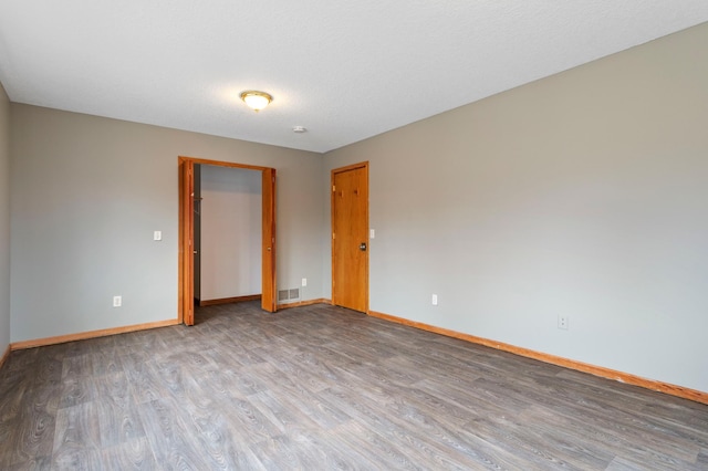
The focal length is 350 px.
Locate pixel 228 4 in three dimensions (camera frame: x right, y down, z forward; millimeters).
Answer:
(-751, -1379, 2117)

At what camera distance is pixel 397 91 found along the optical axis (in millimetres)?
3412

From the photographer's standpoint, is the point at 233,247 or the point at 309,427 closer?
the point at 309,427

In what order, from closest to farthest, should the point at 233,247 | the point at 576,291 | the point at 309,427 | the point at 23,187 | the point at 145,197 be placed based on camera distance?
the point at 309,427 → the point at 576,291 → the point at 23,187 → the point at 145,197 → the point at 233,247

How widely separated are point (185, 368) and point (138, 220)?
6.98ft

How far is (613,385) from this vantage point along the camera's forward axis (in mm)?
2645

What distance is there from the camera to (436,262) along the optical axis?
4.10m

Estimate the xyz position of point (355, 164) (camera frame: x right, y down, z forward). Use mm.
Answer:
(25, -1057, 5246)

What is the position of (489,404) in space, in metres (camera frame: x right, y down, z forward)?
(0.91, 1.13, 2.37)

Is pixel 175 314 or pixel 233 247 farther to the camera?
pixel 233 247

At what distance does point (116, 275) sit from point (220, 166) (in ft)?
6.76

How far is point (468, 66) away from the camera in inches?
115

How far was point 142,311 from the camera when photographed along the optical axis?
425 cm

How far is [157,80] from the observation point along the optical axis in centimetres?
311

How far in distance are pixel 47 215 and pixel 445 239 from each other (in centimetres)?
426

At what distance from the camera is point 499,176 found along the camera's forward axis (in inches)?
137

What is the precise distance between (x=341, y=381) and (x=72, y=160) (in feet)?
12.2

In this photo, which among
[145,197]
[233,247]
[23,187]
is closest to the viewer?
[23,187]

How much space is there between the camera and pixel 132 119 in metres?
4.14

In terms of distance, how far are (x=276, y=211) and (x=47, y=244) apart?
8.74ft

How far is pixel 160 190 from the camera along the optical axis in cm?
438

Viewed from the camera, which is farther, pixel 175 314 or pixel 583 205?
pixel 175 314

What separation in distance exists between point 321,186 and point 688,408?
16.2 ft
